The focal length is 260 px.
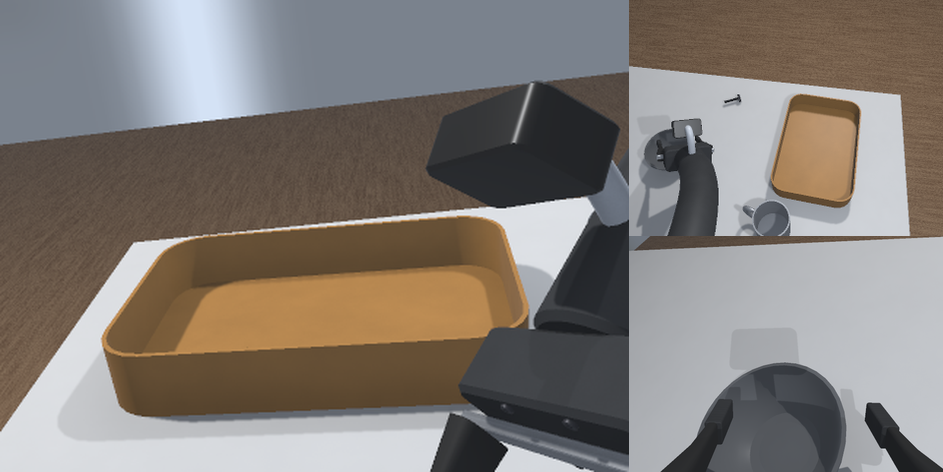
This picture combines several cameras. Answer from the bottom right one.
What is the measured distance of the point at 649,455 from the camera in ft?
0.910

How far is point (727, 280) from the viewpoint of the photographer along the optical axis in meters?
0.446

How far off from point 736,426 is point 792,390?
2.43 inches

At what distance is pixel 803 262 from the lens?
1.284 ft

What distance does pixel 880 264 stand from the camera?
0.324 metres

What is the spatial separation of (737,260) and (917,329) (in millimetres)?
347

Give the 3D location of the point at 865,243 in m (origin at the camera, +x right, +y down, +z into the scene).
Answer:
(0.112, -0.157, 0.364)

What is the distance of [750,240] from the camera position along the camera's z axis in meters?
2.519

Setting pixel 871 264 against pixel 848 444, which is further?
pixel 871 264

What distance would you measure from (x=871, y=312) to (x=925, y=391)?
10.6cm

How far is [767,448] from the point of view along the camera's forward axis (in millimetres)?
228

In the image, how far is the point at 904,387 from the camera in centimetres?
22.0

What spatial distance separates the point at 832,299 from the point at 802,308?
3.9cm

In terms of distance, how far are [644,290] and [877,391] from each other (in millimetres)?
534

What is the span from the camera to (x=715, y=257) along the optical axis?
518 millimetres

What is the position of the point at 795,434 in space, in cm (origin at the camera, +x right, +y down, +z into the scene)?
(0.8, 7.1, 22.6)

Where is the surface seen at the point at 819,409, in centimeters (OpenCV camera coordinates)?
(2.8, 4.7, 22.0)

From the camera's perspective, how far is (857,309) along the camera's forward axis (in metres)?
0.293

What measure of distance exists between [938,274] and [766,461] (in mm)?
263
